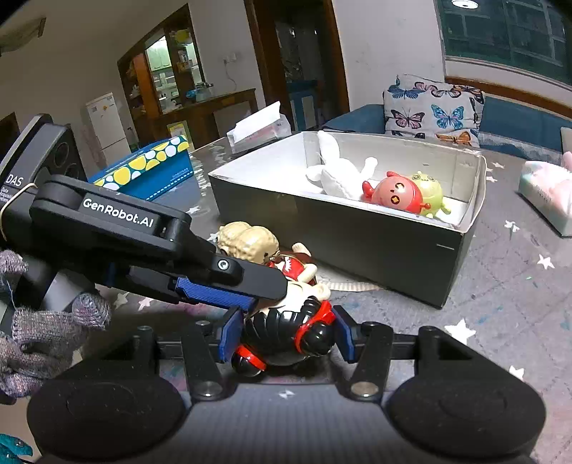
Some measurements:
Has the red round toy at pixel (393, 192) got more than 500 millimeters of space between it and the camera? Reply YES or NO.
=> NO
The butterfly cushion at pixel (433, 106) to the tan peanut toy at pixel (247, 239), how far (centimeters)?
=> 160.1 centimeters
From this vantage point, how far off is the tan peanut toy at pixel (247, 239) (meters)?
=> 0.236 meters
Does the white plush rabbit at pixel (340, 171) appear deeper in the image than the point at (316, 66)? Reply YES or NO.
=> NO
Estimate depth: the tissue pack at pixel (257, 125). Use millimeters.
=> 529 millimeters
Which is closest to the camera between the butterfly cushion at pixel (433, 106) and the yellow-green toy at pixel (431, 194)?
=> The yellow-green toy
